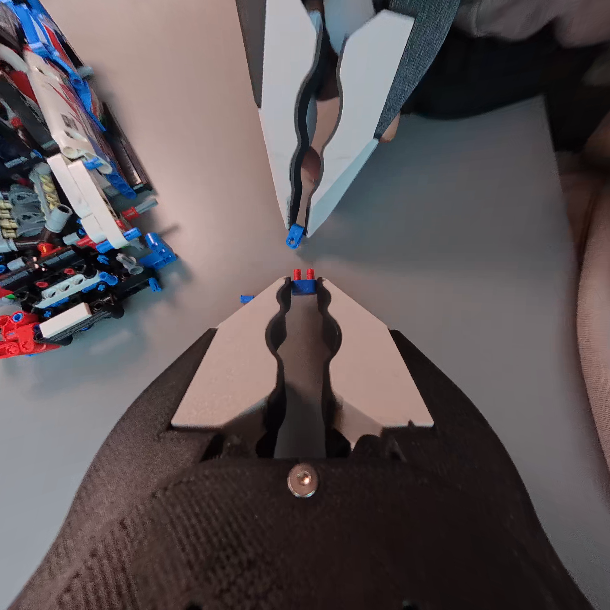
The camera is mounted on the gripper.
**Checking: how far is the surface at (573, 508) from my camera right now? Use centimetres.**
12.8 centimetres.

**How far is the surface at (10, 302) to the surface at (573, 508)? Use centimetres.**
33.0 centimetres.

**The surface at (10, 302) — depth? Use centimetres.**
15.5 centimetres.

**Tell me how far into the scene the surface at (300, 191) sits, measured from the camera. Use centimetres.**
15.5 centimetres.

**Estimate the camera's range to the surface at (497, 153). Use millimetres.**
194 millimetres.

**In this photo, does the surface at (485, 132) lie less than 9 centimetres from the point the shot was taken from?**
Nope.

